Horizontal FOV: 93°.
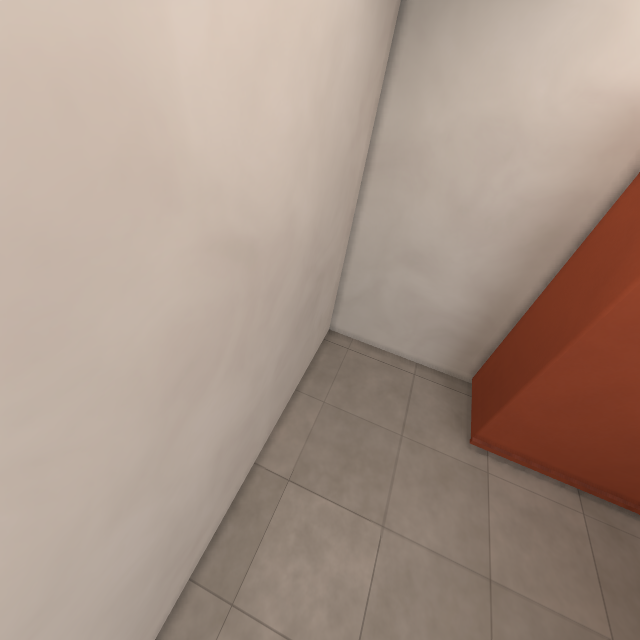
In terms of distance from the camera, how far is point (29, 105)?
0.225 meters

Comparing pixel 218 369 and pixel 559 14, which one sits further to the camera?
pixel 559 14

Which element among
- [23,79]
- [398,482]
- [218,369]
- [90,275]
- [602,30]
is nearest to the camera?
[23,79]

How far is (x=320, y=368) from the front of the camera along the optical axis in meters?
1.744

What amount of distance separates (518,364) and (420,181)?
0.879 metres

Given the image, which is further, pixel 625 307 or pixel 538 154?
pixel 538 154

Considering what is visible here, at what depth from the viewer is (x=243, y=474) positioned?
1.221m

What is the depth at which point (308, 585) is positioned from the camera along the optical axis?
105.5 centimetres

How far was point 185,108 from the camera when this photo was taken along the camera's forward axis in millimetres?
353

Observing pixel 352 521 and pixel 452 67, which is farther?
pixel 352 521

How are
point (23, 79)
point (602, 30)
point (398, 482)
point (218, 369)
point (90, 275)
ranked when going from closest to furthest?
point (23, 79) → point (90, 275) → point (218, 369) → point (602, 30) → point (398, 482)

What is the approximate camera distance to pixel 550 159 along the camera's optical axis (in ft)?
3.474

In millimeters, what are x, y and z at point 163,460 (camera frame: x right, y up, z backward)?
(-306, -275, -590)

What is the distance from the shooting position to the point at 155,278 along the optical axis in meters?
0.403

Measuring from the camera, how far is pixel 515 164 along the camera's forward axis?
1104mm

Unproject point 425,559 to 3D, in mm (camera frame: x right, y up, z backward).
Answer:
(403, -916, -1154)

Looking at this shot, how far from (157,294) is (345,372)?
4.668ft

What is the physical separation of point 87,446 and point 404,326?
1.567 meters

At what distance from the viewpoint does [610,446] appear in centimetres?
119.4

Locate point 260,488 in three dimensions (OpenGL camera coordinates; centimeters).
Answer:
(-24.7, -70.0, -125.4)

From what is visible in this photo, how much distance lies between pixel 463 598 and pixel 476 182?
1.546 meters

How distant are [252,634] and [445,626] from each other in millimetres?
646

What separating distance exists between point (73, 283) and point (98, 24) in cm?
22.2
